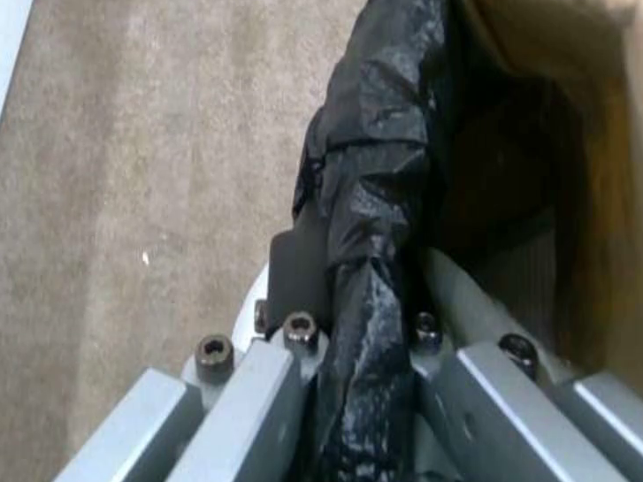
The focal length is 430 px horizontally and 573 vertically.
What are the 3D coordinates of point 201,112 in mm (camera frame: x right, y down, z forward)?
(-175, -140, 621)

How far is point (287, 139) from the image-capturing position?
25.19 inches

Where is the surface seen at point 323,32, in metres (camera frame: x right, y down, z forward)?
(0.002, -0.265, 0.732)

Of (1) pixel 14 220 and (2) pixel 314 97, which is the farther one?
(2) pixel 314 97

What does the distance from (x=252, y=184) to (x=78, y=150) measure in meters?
0.230

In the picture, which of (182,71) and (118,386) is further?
(182,71)

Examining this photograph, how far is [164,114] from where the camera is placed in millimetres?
604

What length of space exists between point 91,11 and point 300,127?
0.343 meters

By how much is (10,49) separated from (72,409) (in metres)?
0.356

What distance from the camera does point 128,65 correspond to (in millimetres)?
616

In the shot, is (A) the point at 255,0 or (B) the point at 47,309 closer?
(B) the point at 47,309

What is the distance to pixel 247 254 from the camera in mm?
563

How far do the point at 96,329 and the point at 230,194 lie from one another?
0.687 feet

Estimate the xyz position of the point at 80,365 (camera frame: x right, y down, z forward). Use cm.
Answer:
(-26.3, 10.2, 46.2)

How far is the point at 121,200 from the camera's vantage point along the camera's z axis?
1.781 feet

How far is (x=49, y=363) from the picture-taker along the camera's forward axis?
0.453 m

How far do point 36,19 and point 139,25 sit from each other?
0.463 ft

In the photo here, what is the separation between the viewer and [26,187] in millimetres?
512

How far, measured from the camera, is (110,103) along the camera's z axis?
0.587 metres

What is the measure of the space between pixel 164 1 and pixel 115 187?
0.878 feet

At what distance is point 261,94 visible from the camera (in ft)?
2.168
